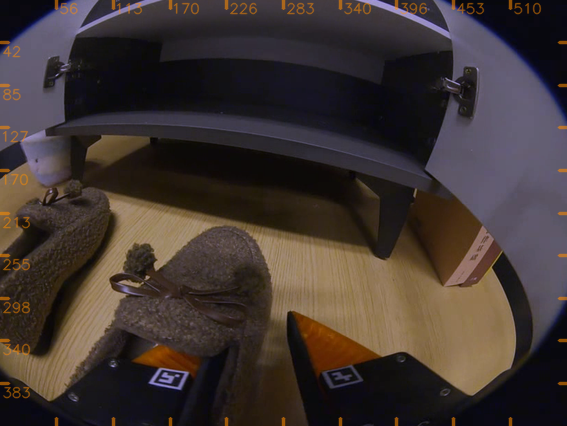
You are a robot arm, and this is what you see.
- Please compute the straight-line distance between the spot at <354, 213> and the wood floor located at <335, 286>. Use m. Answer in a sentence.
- The 3D distance between the spot at <354, 213> and the wood floor located at <335, 286> comes to 0.169 m.
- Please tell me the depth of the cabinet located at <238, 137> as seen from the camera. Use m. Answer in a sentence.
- As far as I can tell, the cabinet located at <238, 137> is 0.169 m from the camera.
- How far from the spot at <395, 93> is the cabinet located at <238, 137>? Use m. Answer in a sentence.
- distance from the cabinet located at <238, 137> to the spot at <395, 93> is roughly 0.318 m
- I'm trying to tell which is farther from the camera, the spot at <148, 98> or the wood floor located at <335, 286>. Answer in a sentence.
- In terms of distance to the camera, between the spot at <148, 98> and the wood floor located at <335, 286> the larger belongs to the spot at <148, 98>.
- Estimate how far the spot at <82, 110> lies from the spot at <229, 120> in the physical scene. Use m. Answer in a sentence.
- Between the spot at <229, 120> and the spot at <82, 110>, the distance is 0.266 m.
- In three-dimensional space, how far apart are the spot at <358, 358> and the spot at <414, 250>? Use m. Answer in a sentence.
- The Euclidean distance from the spot at <358, 358> to the spot at <414, 250> measures 0.265 m.
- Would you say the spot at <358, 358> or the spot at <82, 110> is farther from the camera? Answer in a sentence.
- Measured from the camera, the farther of the spot at <358, 358> and the spot at <82, 110> is the spot at <82, 110>.
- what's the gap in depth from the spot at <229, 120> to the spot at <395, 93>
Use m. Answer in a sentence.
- Relative to the camera, the spot at <395, 93> is deeper than the spot at <229, 120> by 0.093 m.
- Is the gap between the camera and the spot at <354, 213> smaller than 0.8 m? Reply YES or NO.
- YES
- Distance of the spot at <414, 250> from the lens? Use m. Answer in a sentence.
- The depth of the spot at <414, 250> is 0.286 m.
